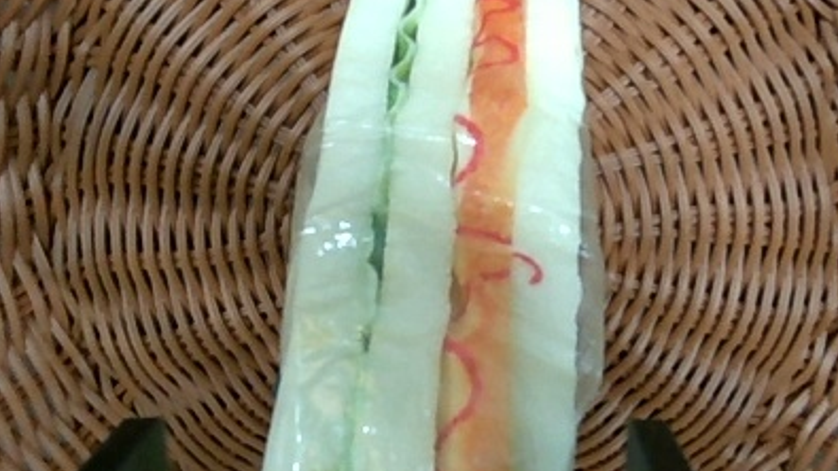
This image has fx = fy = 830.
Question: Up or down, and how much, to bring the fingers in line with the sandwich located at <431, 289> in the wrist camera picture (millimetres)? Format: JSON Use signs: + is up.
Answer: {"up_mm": 38}

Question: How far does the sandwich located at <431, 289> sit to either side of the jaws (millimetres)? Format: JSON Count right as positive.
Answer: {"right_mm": 7}

